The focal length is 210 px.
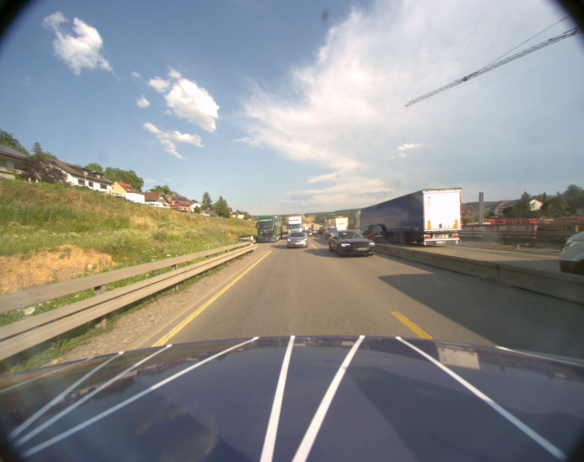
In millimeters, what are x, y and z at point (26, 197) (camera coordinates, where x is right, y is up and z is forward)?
(-23514, 3132, 18060)

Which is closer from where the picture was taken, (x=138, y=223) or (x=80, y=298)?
(x=80, y=298)

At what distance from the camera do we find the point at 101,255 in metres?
8.54

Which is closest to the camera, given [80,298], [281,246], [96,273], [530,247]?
[80,298]

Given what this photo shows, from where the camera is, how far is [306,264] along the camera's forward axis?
998cm

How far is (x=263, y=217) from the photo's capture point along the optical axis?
28.6m

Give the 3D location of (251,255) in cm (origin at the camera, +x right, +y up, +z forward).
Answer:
(-272, -148, 1347)

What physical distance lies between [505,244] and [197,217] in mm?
70113

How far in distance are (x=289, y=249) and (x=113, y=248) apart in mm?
11449

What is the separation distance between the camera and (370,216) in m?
23.7

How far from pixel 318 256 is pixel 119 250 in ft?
32.7

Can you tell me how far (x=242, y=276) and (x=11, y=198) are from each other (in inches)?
952

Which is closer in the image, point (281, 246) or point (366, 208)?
point (281, 246)

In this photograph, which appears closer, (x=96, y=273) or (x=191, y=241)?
(x=96, y=273)

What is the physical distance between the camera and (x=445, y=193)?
13577mm

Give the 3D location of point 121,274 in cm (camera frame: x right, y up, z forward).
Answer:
(-611, -146, 729)

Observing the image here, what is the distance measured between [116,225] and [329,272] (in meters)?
26.0

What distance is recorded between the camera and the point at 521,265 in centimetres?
807

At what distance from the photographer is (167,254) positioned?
10.7m

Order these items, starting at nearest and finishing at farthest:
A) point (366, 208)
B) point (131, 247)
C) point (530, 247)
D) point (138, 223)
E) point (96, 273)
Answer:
point (96, 273) → point (131, 247) → point (530, 247) → point (366, 208) → point (138, 223)

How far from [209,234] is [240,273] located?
17288mm

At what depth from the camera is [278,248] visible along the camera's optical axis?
19.1 metres

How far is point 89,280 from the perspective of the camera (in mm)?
7025
